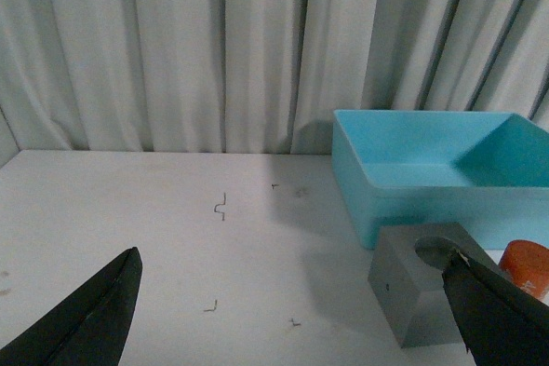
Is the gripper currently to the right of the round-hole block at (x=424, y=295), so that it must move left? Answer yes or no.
no
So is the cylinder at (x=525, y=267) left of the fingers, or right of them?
Hmm, right.
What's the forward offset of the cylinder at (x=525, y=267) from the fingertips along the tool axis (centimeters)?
Roughly 18.0 cm.
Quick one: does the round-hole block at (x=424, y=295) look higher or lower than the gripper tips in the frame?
The round-hole block at (x=424, y=295) is lower in the frame.
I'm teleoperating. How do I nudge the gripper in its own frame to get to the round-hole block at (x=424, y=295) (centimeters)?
Move 14.1 cm to the right, 18.0 cm down and 14.5 cm forward.
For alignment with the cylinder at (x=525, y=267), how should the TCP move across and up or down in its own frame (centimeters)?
In the gripper's frame, pointing the fingers straight at the cylinder at (x=525, y=267) calls for a shift of 25.1 cm to the right and 18.2 cm down.
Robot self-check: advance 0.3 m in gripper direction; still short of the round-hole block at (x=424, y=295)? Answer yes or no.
no
